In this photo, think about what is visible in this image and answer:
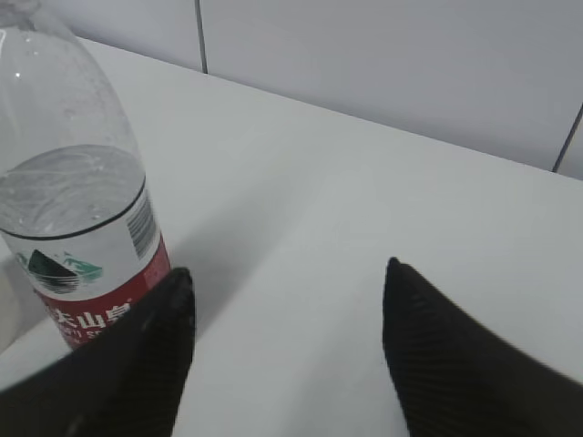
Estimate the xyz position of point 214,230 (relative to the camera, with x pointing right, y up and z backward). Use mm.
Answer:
(-62, -23, -350)

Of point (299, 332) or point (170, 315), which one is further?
point (299, 332)

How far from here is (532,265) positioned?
0.32m

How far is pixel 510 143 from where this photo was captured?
0.42m

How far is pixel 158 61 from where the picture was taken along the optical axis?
1.889 ft

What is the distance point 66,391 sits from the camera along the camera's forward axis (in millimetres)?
67

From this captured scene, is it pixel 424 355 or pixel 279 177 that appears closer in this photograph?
pixel 424 355

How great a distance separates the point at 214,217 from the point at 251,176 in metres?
0.06

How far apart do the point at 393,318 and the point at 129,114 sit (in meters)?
0.44

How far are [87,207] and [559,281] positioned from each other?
30.0cm

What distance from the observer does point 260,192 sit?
0.38 meters

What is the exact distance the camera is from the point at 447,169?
15.88 inches

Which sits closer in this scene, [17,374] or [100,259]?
[100,259]

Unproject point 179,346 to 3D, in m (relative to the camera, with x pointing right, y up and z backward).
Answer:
(-0.026, -0.034, -0.104)

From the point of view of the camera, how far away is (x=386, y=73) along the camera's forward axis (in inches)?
17.32

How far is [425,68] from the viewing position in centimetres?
41.9

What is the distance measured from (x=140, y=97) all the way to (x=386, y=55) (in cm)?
27.3
